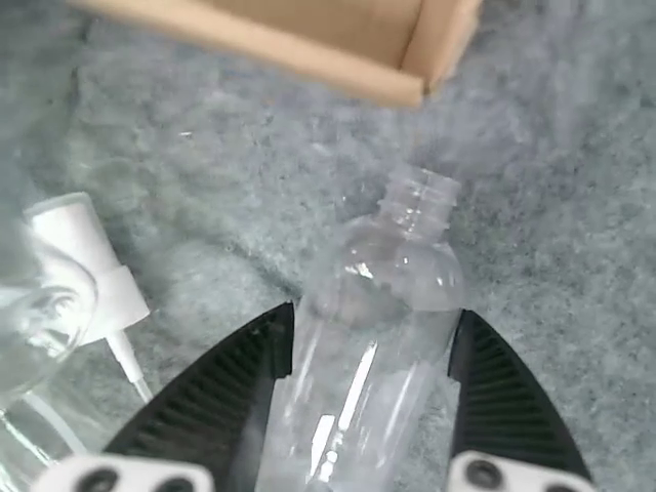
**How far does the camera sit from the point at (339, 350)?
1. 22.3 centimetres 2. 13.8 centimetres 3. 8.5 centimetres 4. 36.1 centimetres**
2

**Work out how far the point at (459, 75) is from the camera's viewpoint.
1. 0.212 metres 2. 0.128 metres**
2

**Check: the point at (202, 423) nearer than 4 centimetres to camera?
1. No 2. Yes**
1

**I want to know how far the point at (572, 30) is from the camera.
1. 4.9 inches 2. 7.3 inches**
1

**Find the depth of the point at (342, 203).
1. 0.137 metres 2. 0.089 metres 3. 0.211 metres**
1

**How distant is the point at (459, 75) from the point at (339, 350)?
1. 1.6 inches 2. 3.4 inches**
2

